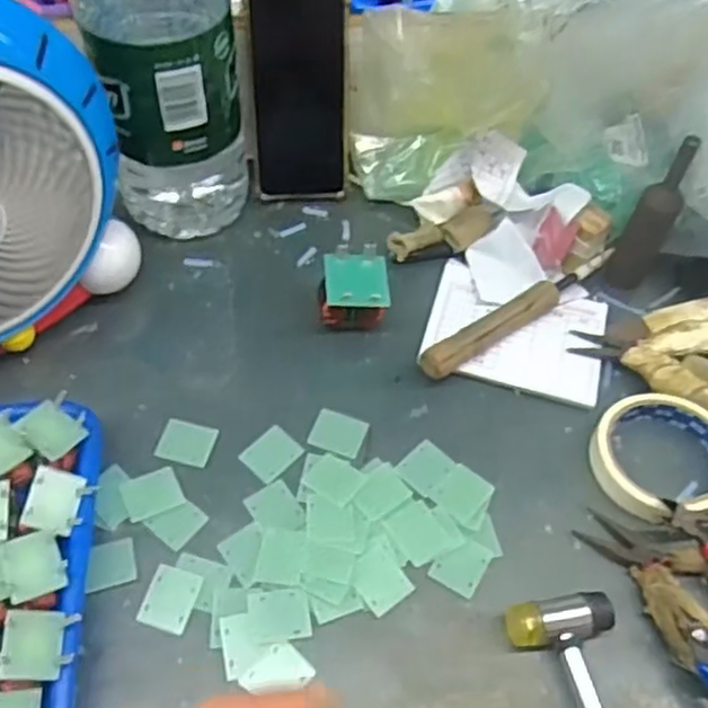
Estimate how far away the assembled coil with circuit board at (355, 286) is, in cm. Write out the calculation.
Edge pixels: (354, 254), (354, 330)
Actual size ≈ 5.7 cm
Size in pixels = 330 - 254 = 76 px
Focal length ≈ 760 px
Depth = focal length × actual size / size in pixels = 760 × 5.7 / 76 = 57.0 cm
